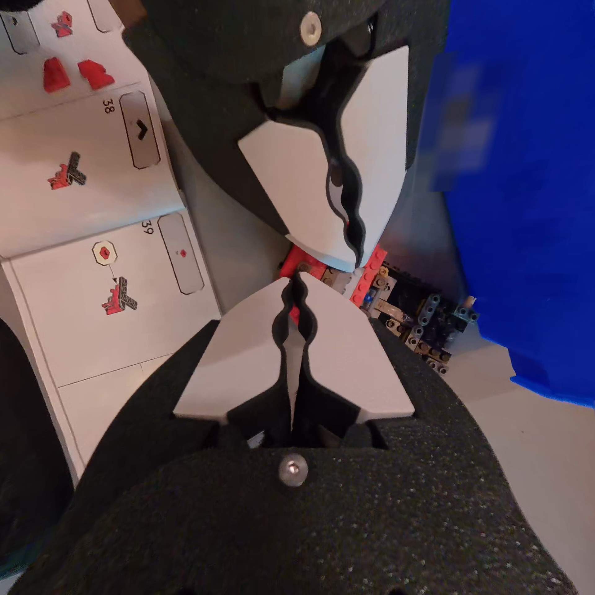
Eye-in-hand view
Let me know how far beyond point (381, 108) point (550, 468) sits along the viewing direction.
about 98 millimeters

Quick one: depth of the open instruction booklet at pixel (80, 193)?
about 161 millimeters

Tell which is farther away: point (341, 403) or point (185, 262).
point (185, 262)

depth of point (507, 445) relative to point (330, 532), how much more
about 142 millimeters

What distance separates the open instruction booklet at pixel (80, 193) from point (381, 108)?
about 184 millimeters

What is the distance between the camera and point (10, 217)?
about 160 millimeters

